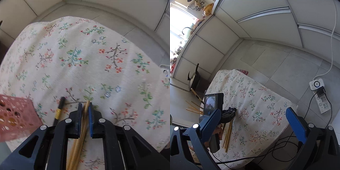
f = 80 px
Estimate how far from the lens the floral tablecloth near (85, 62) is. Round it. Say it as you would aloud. Five inches.
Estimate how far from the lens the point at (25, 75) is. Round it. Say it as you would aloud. Seven inches.
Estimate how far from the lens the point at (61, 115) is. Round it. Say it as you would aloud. Five inches.
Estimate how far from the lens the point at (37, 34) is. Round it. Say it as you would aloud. Seven inches.
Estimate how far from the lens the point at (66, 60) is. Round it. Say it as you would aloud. Six inches.
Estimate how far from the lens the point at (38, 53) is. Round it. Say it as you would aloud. Seven inches.
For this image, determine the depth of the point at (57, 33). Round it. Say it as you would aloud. Seven inches.
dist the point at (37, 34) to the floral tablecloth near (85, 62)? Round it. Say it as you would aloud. Eight inches.
